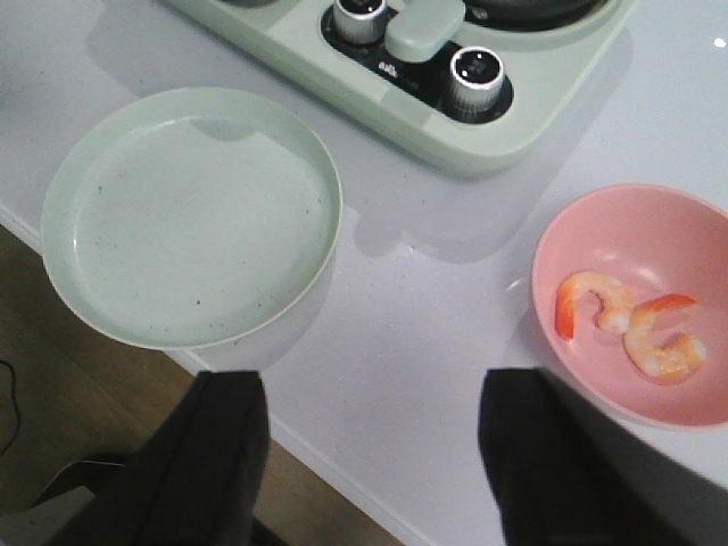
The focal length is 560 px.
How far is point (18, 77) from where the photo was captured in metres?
0.42

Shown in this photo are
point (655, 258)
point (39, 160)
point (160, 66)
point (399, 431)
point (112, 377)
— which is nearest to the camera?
point (399, 431)

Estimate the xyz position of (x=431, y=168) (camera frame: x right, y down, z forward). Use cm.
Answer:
(5.0, -6.4, 39.3)

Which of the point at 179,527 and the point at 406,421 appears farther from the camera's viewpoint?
the point at 406,421

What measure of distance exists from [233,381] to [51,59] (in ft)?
1.38

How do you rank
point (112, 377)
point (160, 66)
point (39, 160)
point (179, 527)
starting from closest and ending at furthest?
point (179, 527)
point (39, 160)
point (160, 66)
point (112, 377)

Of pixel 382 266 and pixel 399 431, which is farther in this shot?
pixel 382 266

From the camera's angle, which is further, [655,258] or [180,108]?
[180,108]

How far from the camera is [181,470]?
0.09 metres

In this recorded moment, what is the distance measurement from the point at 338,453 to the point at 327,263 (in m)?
0.11

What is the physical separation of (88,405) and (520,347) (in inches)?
38.98

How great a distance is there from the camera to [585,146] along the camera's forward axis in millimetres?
404

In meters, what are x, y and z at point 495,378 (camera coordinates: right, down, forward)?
(0.026, 0.023, 0.109)

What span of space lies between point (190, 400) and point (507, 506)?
59 millimetres

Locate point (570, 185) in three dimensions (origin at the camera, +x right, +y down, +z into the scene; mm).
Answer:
(146, -51, 391)

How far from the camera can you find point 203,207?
37.3 cm

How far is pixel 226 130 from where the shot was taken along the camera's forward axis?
39.8 centimetres

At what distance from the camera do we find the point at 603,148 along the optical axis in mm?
404

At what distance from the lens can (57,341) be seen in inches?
44.63

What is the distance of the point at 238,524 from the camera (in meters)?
0.09

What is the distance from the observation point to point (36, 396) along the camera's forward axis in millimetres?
1089

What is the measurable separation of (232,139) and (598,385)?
285 mm

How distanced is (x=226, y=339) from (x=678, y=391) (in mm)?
257
